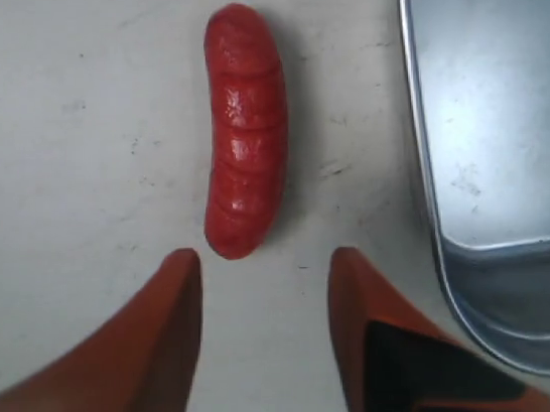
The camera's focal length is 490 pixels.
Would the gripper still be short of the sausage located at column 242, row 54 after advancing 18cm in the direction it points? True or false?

False.

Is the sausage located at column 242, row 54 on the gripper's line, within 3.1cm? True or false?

False.

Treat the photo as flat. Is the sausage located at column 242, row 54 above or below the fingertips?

Above.

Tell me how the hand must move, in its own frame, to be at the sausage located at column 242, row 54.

Left 0.8cm / up 4.4cm / forward 7.1cm.

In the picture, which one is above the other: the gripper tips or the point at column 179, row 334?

The gripper tips.

